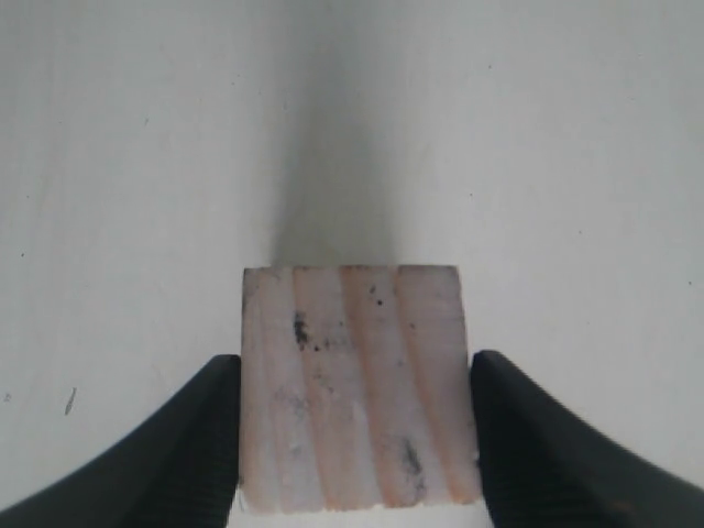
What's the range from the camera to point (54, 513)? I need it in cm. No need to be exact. 7 cm.
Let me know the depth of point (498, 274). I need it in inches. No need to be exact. 13 in.
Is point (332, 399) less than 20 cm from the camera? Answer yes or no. Yes.
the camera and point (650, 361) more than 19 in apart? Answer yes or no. No.
